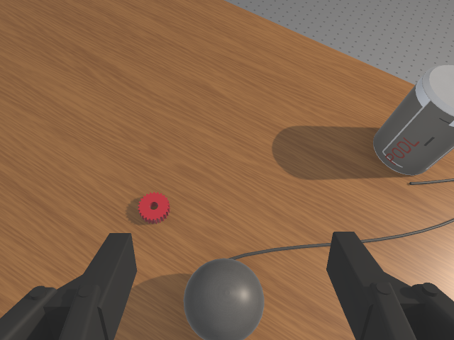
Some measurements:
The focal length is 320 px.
| distance camera to the ball at x=223, y=300 | 24 centimetres |
| finger-to-can at x=420, y=125 gap | 28 centimetres |
| the gear at x=152, y=202 or the surface at x=232, y=48 nearest fingertips | The gear at x=152, y=202 |
| claw alignment to the ball at x=223, y=300 | Left 0 centimetres; down 10 centimetres |
| left-right and up-down from the tool axis to the surface at x=450, y=117 | Right 21 centimetres; up 1 centimetre |
| the surface at x=450, y=117 camera depth | 30 centimetres |
| the surface at x=298, y=186 lateral side vs the fingertips | Right |
